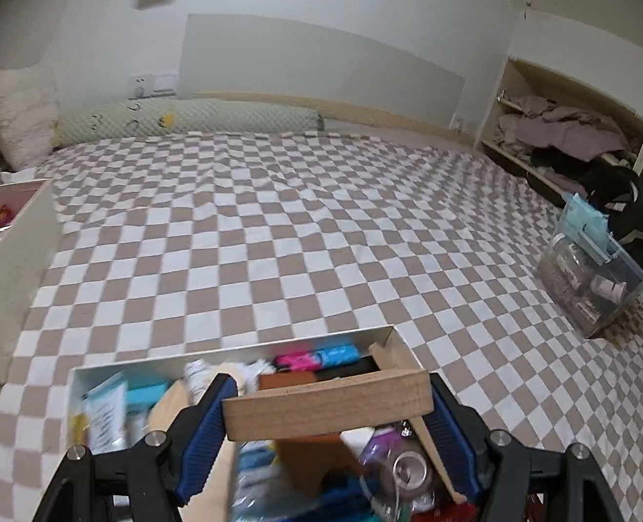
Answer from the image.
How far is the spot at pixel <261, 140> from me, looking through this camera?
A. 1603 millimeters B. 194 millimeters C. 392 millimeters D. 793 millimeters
D.
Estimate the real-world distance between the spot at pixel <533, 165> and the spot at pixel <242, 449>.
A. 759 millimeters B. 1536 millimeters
B.
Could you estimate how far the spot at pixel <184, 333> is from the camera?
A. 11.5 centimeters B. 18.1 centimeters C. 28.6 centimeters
C.
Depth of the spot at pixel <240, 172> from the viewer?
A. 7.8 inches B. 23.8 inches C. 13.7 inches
B.
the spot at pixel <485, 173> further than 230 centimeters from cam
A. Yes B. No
B.
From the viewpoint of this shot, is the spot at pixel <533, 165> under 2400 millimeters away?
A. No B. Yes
B.
